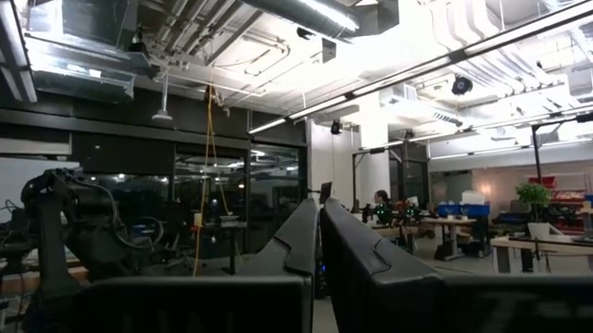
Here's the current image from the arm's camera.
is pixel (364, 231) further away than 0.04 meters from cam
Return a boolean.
true

